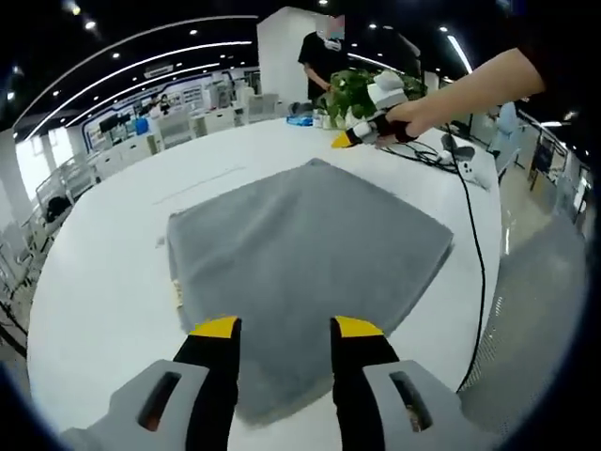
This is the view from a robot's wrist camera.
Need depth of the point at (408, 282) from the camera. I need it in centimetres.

The camera is 20.4 cm from the point at (408, 282).

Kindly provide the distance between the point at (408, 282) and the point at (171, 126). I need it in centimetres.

287.8 cm

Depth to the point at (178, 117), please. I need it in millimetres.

Its depth is about 2020 mm.

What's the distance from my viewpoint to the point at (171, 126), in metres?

Roughly 2.001 m.

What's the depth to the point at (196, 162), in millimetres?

Roughly 551 mm.

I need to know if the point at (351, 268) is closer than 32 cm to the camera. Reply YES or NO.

YES

